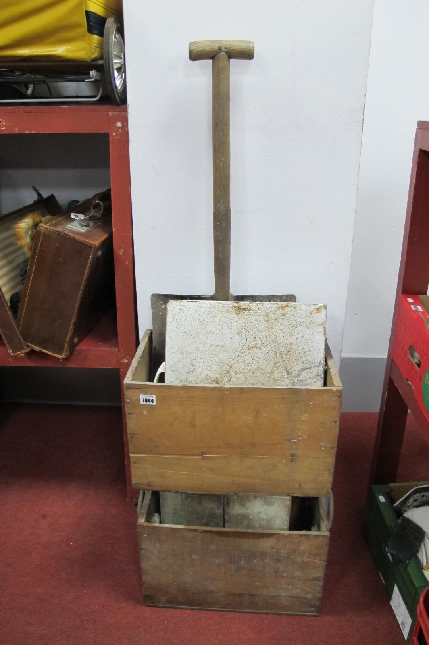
The camera is separated from the spot at pixel (85, 183) by 2.51 meters.
The wooden crate at (231, 433) lies at a distance from the leather suitcase at (67, 280) of about 0.57 meters.
A string stretched from the lower wooden crate at (234, 562) to the shovel at (220, 190) would measure 0.87 meters.
Straight-line distance, the white painted metal panel at (245, 344) to the spot at pixel (180, 341): 0.15 meters.
The lower wooden crate at (234, 562) has a depth from the camera of 1.90 meters.
Between the spot at pixel (82, 354) and the wooden crate at (231, 433), the one that lies farther from the camera is the spot at pixel (82, 354).
